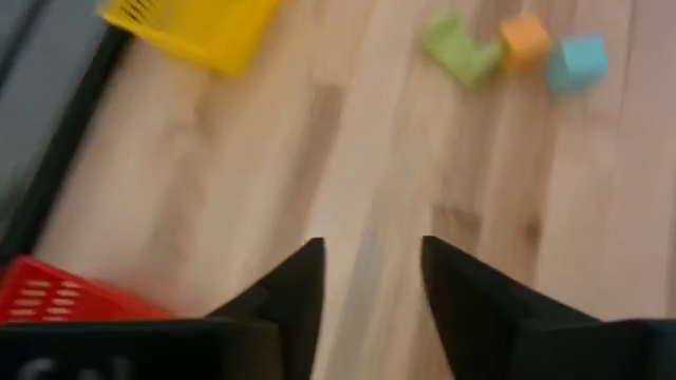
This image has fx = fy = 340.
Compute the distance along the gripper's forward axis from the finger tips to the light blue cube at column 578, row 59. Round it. about 18 cm
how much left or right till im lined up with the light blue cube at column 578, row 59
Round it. right 17 cm
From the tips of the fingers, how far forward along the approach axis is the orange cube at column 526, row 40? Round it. about 19 cm
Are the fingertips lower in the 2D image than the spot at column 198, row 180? yes
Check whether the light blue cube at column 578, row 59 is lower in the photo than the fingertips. no
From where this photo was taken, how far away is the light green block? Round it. about 27 cm
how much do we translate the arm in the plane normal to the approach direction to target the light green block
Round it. right 9 cm, up 6 cm
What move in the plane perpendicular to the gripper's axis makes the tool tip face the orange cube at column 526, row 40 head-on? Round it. right 13 cm, up 8 cm
